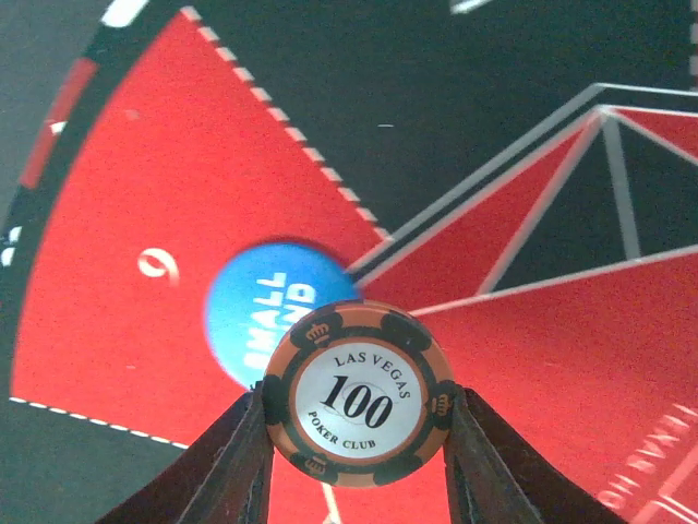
What is the direct line distance between the poker chip near <359, 394> and point <197, 257>?
A) 0.07 m
B) 0.13 m
A
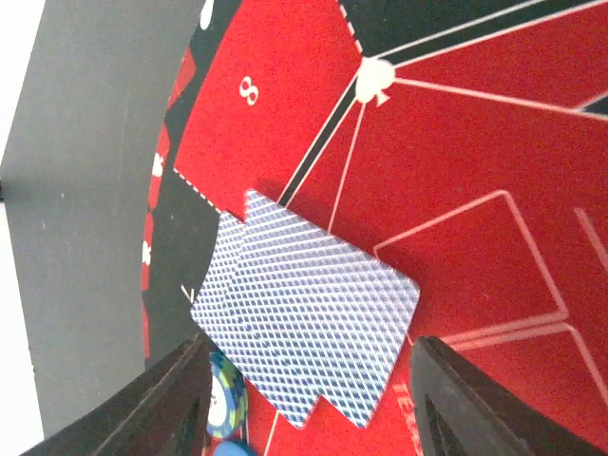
What is the direct line distance between the mat near <456, 123> and point <283, 94>?
A) 0.07 m
B) 0.04 m
A
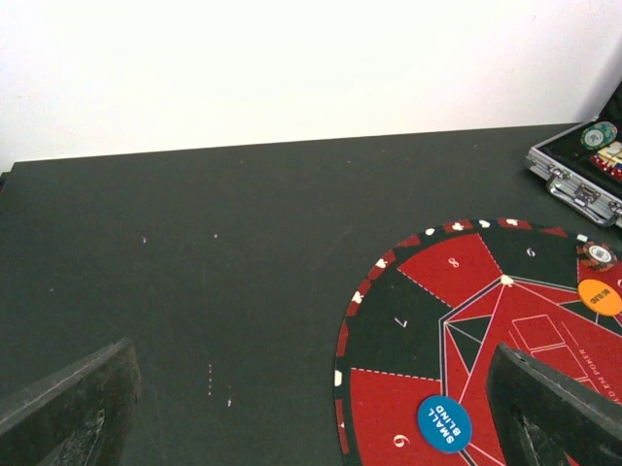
What is the direct line distance between the blue Small Blind disc near <444, 423> and point <164, 431>?
A) 0.14 m
B) 0.25 m
C) 0.44 m
D) 0.78 m
B
